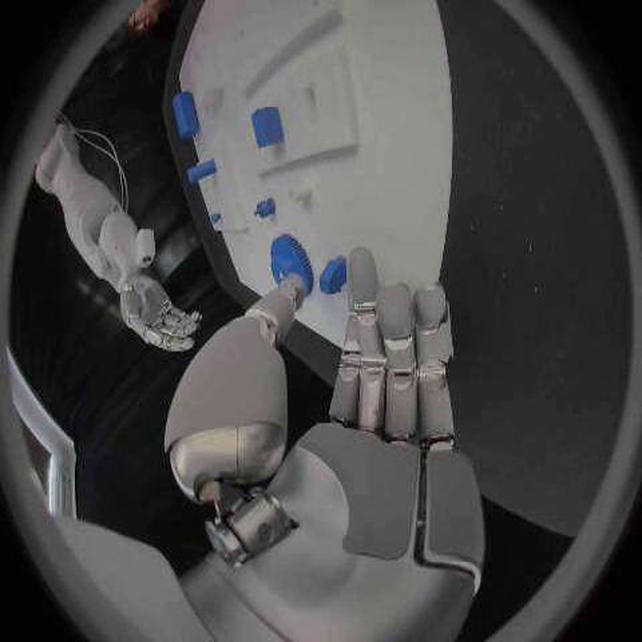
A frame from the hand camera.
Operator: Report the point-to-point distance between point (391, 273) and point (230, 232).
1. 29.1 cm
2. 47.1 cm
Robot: 1
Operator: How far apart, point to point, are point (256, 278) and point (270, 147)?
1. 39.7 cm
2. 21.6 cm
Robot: 2
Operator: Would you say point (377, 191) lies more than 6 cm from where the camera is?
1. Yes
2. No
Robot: 1
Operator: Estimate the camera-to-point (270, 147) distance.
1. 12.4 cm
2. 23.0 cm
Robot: 1
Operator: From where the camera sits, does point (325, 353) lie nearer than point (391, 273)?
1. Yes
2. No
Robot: 2
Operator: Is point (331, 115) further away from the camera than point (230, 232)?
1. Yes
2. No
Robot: 2
